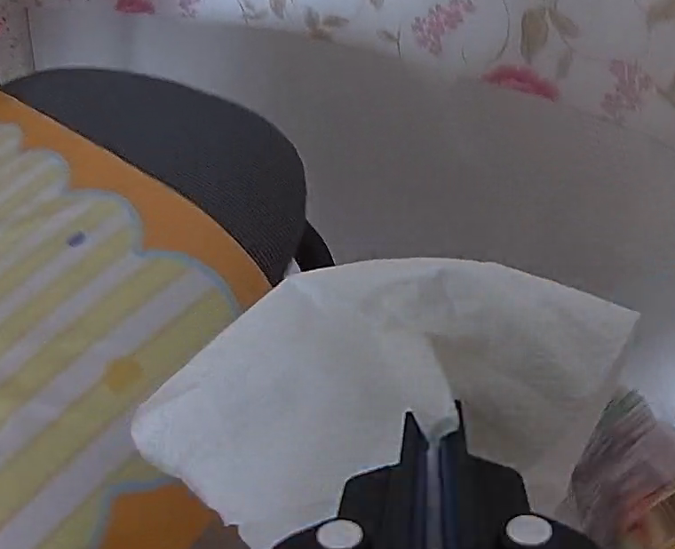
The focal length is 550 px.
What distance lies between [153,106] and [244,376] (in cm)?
22.6

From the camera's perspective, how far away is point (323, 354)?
0.139 m

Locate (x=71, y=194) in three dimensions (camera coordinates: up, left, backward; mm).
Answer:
(39, 134, -248)

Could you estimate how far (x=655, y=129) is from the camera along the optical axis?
18.05 inches

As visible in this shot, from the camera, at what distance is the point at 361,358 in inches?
5.28

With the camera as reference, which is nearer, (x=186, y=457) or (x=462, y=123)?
(x=186, y=457)

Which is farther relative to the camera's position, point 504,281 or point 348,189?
point 348,189

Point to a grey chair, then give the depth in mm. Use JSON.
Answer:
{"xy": [163, 140], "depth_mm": 279}

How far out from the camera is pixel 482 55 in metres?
0.497

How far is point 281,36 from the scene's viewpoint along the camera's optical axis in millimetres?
578

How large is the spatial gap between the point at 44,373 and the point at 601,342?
18.2cm

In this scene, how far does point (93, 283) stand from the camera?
0.680ft

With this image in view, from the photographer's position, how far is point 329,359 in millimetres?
138

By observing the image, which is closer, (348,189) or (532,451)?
(532,451)

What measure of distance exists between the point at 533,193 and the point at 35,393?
0.528 m

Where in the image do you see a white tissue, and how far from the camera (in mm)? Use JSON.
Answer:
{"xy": [377, 380], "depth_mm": 130}

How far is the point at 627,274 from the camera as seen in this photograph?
0.576 meters

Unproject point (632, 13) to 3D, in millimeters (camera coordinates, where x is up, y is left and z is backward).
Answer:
(243, -257, -403)

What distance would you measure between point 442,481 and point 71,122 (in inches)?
12.07
